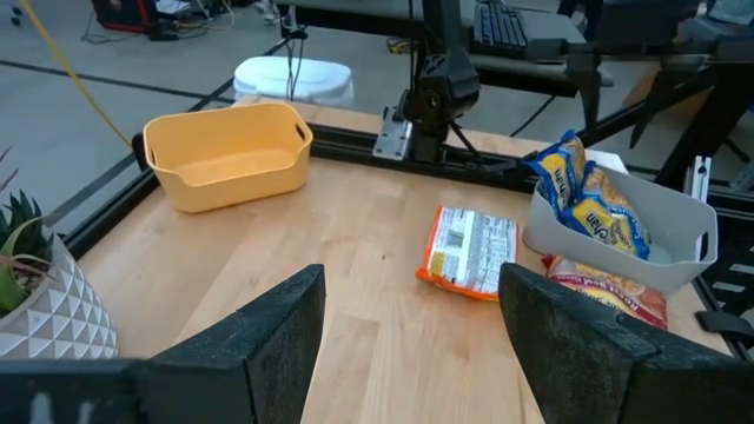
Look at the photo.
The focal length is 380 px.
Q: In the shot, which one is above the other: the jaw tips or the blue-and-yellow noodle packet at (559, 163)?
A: the blue-and-yellow noodle packet at (559, 163)
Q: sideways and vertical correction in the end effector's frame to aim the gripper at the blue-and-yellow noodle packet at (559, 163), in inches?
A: 7.9 right; 1.6 down
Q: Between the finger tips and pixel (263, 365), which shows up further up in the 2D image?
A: the finger tips
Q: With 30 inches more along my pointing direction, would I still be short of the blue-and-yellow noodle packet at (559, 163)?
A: no
